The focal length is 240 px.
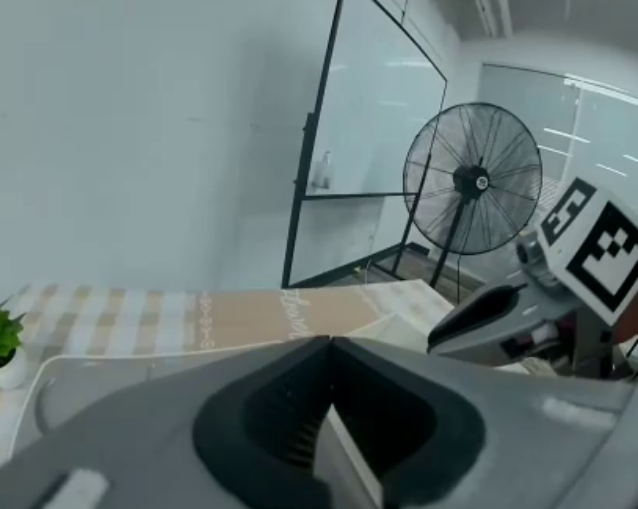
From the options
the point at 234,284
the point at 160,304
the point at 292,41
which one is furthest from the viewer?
the point at 234,284

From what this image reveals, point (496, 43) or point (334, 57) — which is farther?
point (496, 43)

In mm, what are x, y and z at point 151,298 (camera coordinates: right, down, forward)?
(-290, 84, 368)

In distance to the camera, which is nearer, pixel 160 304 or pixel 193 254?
pixel 160 304

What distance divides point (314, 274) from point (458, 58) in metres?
2.66

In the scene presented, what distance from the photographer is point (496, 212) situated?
39.17 inches

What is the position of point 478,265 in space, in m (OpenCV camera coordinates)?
(1.714, 0.161, 2.271)

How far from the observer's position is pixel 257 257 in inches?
47.90

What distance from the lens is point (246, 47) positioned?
688 millimetres

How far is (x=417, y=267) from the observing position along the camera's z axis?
233.9 centimetres

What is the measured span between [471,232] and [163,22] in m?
1.61

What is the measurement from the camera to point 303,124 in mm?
1025

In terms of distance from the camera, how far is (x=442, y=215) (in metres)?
1.16

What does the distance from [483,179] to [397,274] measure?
129.1cm

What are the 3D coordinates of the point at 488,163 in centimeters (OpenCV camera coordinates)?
(82.3, -41.8, 93.6)

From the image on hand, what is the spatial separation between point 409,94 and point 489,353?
1328mm

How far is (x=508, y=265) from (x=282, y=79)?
102.79 inches

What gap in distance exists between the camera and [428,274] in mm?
2227

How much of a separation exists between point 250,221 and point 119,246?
0.56 metres

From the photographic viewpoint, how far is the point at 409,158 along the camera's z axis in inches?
44.53

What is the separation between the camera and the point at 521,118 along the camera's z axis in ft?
5.20

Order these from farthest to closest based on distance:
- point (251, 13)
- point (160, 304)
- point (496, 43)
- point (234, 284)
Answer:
point (496, 43) > point (234, 284) > point (251, 13) > point (160, 304)

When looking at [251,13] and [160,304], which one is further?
[251,13]
